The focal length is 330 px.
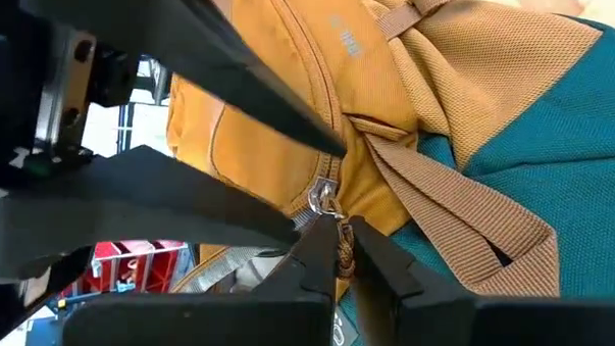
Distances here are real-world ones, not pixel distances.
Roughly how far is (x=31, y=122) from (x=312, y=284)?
97mm

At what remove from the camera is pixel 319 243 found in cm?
8.2

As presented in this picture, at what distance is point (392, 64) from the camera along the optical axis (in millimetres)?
147

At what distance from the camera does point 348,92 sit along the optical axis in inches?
5.58

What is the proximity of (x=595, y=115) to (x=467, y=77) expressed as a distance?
47 millimetres

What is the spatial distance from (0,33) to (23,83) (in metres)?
0.013

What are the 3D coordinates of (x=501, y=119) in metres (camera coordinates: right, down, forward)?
(0.079, -0.022, 0.133)

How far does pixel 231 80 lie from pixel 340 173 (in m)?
0.061

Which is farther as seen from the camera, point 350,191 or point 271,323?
point 350,191

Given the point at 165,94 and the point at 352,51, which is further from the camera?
the point at 165,94

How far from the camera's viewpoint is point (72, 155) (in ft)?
0.348

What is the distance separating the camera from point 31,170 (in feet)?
0.320

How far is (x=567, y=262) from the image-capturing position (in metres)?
0.110

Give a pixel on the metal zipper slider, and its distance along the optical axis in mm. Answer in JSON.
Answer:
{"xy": [325, 199], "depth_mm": 130}

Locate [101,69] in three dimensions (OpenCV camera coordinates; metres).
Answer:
(-0.071, -0.035, 0.113)

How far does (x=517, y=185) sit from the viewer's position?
0.125 meters

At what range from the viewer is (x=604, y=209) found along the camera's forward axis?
0.359 feet

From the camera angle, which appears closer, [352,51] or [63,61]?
[63,61]
